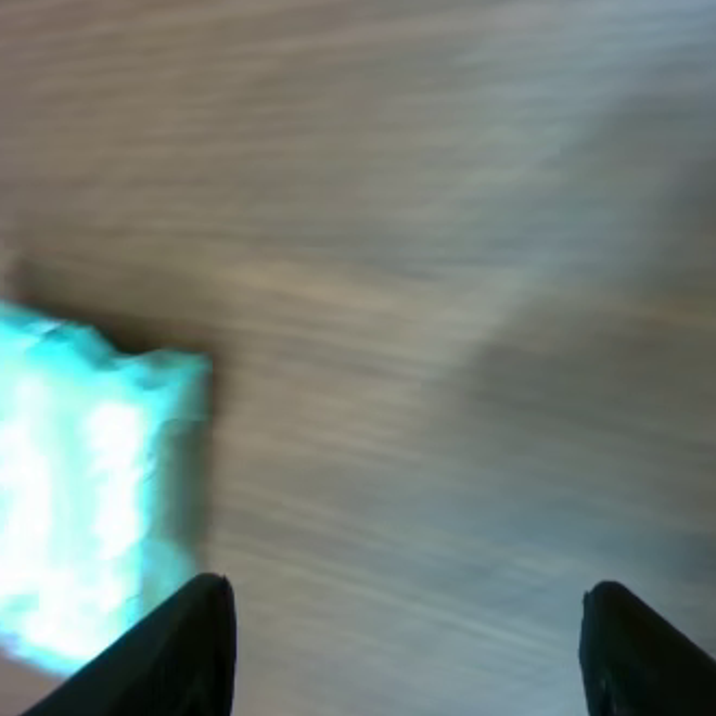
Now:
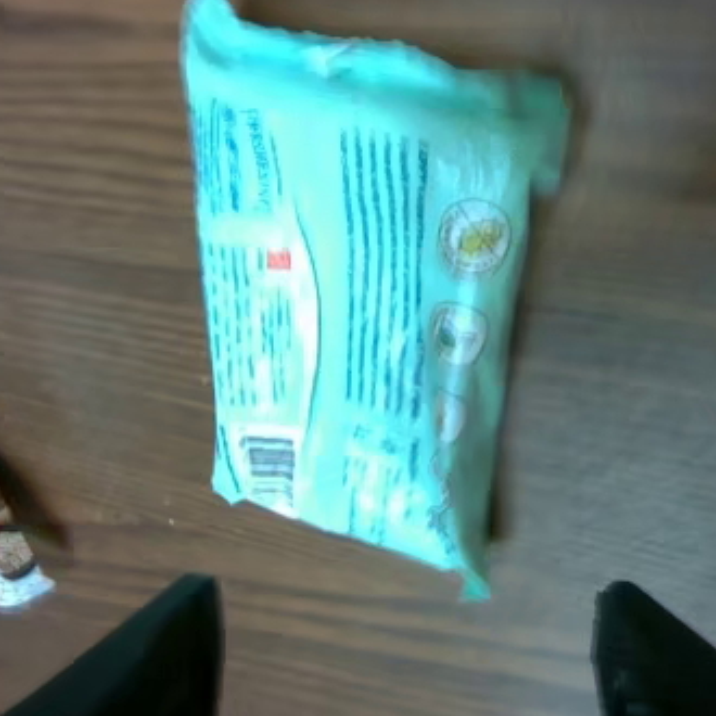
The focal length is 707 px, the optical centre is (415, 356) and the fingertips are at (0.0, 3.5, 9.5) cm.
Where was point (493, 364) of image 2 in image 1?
[166, 540]
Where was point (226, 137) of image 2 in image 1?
out of view
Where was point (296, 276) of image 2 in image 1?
[15, 478]
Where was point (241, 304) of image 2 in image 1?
out of view
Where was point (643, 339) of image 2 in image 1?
[287, 525]
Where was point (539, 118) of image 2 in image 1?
[167, 386]
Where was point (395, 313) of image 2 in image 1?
[82, 507]
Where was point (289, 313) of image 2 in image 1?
[10, 502]
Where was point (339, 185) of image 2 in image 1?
[36, 423]
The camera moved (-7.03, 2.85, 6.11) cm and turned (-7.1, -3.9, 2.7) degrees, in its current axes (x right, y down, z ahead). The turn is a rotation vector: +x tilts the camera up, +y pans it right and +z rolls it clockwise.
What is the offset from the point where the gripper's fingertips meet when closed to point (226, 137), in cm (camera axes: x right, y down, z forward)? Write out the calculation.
Same point in image 1: out of view, so can't triangulate
Depth by eye ≈ 13.2 cm
Right of the camera = (x - centre x) × depth / focal length = (226 - 415) × 13.2 / 707 = -3.5 cm
Down from the camera = (y - centre y) × depth / focal length = (137 - 356) × 13.2 / 707 = -4.1 cm
From the fingertips = (right, down, depth) - fingertips = (-3.5, -4.1, 13.2) - (0.0, 3.5, 9.5) = (-3.5, -7.6, 3.7) cm
Would closing now pinch that exact spot? no
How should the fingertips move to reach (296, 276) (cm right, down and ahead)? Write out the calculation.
Same point in image 1: (15, 478)
Lens distortion: small
With the camera's turn undone = (15, 478) rotated by (7.1, 3.9, -2.7) degrees = (85, 403)
Parallax in x = 85 - 296 = -211 px
Pixels from centre = 85 - 415 = -330 px
Depth = (focal length × move right - pixels from centre × move ahead) / parallax = (707 × (-7.03) - (-330) × 6.11) / (-211) = (-4970.21 - (-2016.3)) / (-211) = -2953.91 / (-211) = 14.0 cm
Right of the camera = (x - centre x) × depth / focal length = (296 - 415) × 14.0 / 707 = -2.4 cm
Down from the camera = (y - centre y) × depth / focal length = (276 - 356) × 14.0 / 707 = -1.6 cm
From the fingertips = (right, down, depth) - fingertips = (-2.4, -1.6, 14.0) - (0.0, 3.5, 9.5) = (-2.4, -5.1, 4.5) cm
Would closing now pinch that exact spot? no
